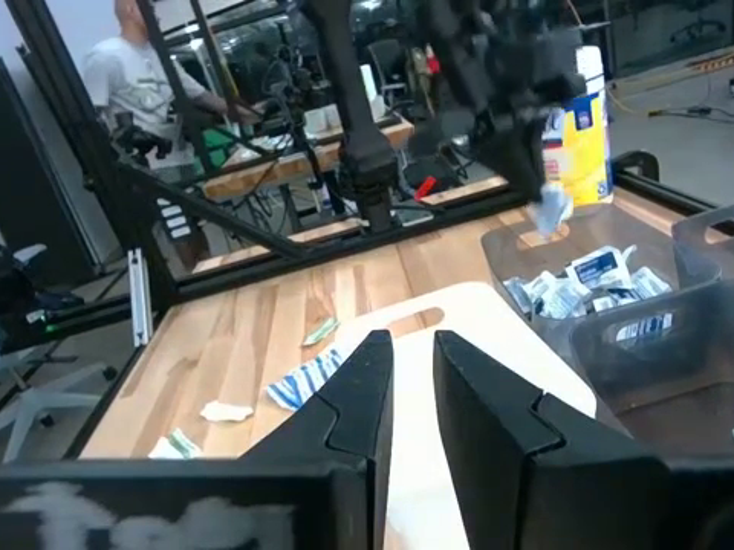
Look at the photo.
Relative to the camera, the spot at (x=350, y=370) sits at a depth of 85 mm.
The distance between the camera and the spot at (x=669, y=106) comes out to 4128 mm.
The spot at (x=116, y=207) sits 725 mm from the camera.
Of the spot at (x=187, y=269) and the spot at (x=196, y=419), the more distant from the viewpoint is the spot at (x=187, y=269).
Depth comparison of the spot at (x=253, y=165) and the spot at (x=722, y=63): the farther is the spot at (x=722, y=63).
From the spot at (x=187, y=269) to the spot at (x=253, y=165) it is 1142 mm.
